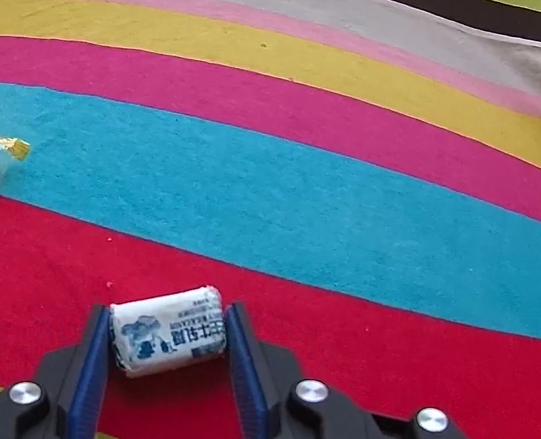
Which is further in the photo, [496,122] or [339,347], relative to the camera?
[496,122]

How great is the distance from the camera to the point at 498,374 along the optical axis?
13.7cm

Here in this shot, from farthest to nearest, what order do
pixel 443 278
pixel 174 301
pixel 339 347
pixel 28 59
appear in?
pixel 28 59 > pixel 443 278 > pixel 339 347 > pixel 174 301

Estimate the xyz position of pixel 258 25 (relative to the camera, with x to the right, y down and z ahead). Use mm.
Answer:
(-2, -115, 225)

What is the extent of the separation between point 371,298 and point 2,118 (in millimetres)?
179

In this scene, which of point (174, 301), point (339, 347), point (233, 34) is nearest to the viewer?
point (174, 301)

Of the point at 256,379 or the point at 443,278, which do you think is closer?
the point at 256,379

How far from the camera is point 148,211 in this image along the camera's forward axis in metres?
0.15

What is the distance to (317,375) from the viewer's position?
126 mm

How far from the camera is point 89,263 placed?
0.13m

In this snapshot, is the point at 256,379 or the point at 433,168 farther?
the point at 433,168

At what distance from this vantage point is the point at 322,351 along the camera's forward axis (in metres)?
0.13

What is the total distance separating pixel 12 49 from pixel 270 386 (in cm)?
22.3

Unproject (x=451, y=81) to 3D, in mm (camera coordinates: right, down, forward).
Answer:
(120, -84, 232)

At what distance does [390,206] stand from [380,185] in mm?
11

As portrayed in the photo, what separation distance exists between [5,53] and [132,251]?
0.15m

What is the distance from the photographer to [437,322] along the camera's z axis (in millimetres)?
145

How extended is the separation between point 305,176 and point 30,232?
0.11m

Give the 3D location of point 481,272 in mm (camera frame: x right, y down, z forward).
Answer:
(93, 22, 160)

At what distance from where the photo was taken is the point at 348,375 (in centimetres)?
12.8

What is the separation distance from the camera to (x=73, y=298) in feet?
0.40

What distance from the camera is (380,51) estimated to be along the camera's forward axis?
23.4 centimetres

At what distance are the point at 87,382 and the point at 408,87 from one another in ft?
0.71
